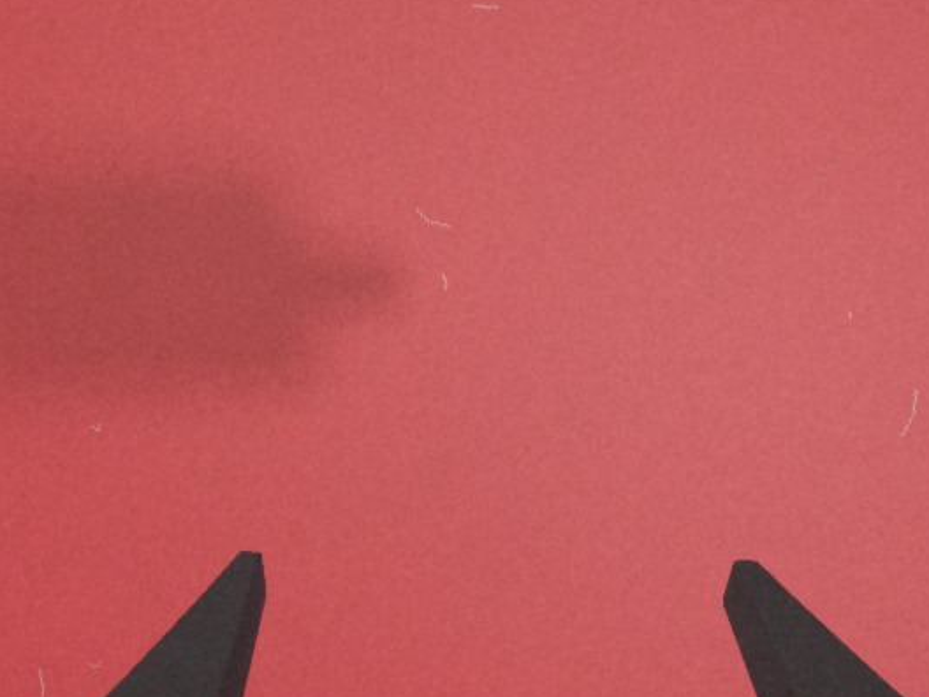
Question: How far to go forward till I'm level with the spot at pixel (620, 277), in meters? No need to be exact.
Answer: 0.11 meters

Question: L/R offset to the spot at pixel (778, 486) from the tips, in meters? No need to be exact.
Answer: right 0.09 meters

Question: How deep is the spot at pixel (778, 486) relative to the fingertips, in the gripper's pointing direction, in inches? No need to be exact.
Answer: 4 inches

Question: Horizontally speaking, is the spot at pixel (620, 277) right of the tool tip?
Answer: yep

